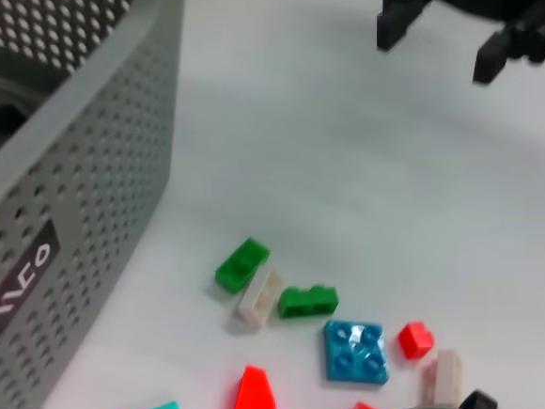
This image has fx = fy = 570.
**Need to know the nearer one: the bin wall at 85,202 or the blue block at 356,351.**
the bin wall

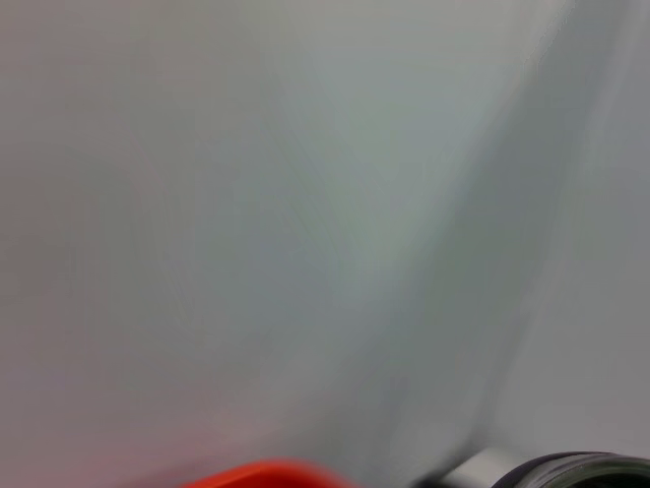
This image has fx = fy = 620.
**Need to know the nearer one: point 325,126 or point 103,388.**
point 103,388

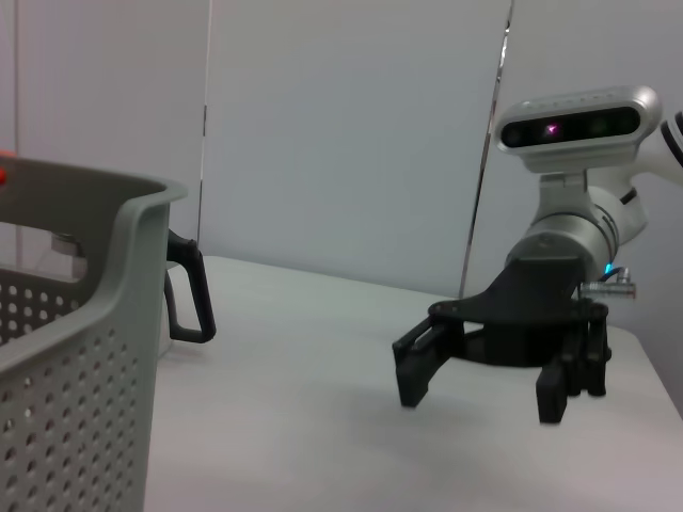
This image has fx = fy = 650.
**Need to know the nearer one: the bin wall at 75,353 or point 576,68.**
the bin wall at 75,353

